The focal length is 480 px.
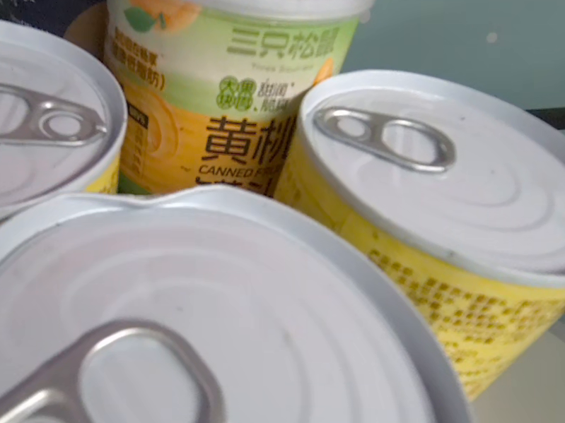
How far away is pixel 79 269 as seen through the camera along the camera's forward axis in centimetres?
6.7

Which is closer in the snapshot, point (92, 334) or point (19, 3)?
point (92, 334)

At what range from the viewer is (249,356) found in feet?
0.21

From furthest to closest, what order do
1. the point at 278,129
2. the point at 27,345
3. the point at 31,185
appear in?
the point at 278,129 → the point at 31,185 → the point at 27,345

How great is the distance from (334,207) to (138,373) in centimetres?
6.0

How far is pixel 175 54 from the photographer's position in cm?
12.0

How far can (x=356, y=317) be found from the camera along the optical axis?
78 millimetres

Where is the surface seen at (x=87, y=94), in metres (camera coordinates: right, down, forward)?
(-0.045, -0.026, 0.105)

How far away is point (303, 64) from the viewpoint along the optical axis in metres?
0.13

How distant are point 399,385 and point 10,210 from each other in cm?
6.5

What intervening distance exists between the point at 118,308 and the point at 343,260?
0.04 m

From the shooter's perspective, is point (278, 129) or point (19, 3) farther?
point (19, 3)

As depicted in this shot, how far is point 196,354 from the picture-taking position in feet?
0.21

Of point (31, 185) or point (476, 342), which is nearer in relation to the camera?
point (31, 185)

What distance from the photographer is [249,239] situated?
0.08 metres

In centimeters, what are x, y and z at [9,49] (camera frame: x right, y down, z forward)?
(-6.7, -3.8, 10.8)

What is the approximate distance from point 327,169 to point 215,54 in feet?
0.13

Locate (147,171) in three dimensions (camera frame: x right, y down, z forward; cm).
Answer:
(-4.2, -1.2, 14.3)

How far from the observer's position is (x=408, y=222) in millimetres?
102

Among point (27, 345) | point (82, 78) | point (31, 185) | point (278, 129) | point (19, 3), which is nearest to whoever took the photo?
point (27, 345)

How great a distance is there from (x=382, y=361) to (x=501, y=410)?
10.2 cm

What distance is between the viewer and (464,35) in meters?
0.54
